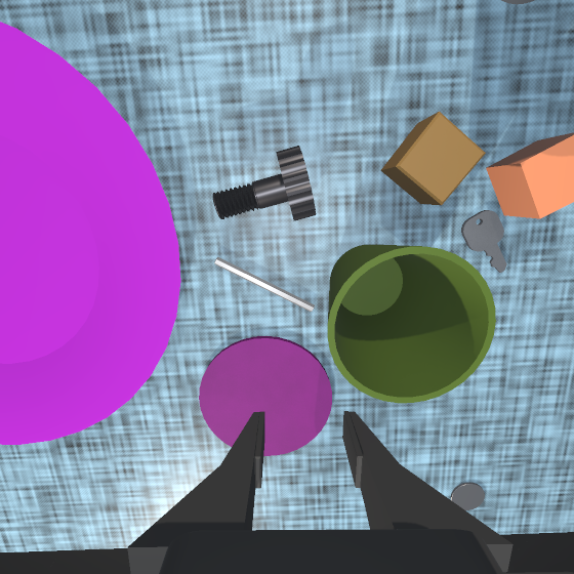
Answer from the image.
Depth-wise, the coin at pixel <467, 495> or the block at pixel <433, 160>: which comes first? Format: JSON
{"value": "block"}
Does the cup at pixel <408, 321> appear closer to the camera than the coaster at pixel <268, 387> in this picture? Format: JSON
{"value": true}
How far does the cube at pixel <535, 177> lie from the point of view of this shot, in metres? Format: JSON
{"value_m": 0.179}
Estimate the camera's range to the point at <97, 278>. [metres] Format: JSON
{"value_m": 0.222}
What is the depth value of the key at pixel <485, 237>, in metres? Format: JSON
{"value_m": 0.216}
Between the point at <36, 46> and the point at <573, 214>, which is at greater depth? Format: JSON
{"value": "point at <573, 214>"}
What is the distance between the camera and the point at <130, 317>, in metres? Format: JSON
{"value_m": 0.221}
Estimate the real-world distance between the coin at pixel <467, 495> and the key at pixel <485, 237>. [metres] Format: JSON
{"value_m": 0.201}
